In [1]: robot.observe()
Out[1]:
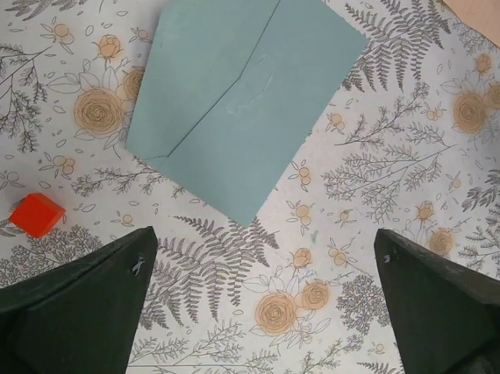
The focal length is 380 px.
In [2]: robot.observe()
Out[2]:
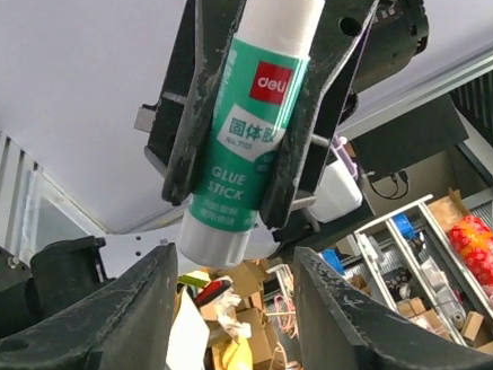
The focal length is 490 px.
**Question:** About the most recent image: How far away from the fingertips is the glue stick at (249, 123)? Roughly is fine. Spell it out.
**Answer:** five centimetres

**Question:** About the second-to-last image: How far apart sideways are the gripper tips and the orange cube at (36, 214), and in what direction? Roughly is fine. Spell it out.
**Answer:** left by seventeen centimetres

